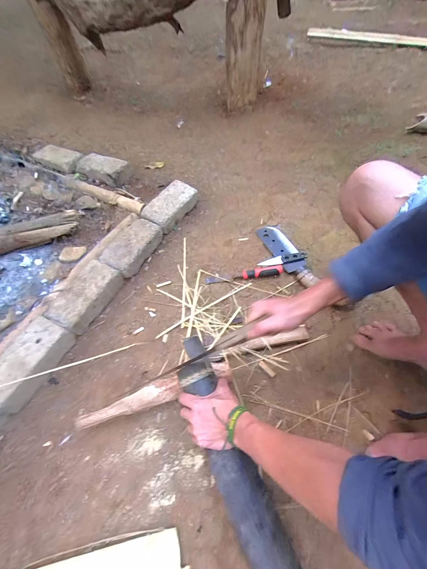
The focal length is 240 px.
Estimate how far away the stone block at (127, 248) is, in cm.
78.5
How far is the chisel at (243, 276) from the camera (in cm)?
74.0
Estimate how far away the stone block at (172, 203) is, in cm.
86.9
